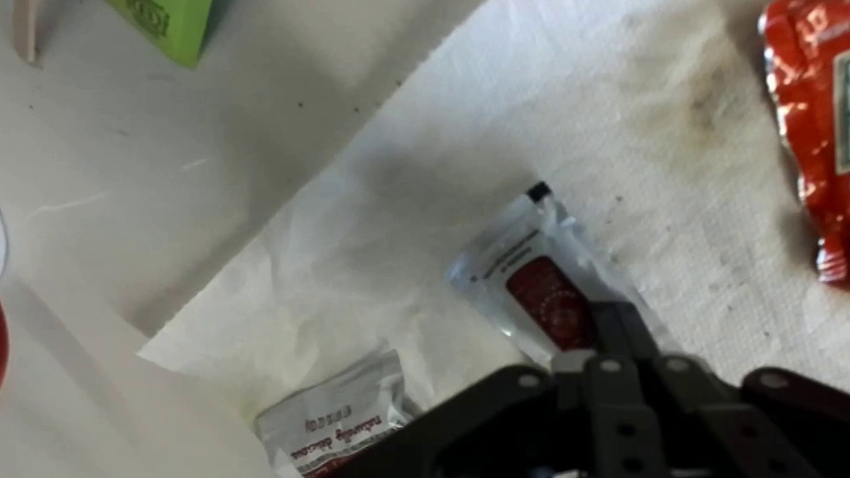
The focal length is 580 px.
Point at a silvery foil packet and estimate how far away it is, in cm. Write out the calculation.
Position in the image: (531, 272)
Endpoints: (515, 343), (609, 261)
Size in pixels = sqrt((609 - 515)**2 + (343 - 261)**2) = 125 px
Physical size ~ 3.8 cm
Distance from the camera = focal length * physical size / size in pixels = 580 * 3.8 / 125 = 17.6 cm
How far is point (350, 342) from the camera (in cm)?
19.2
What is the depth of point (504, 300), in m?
0.171
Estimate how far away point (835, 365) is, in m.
0.161
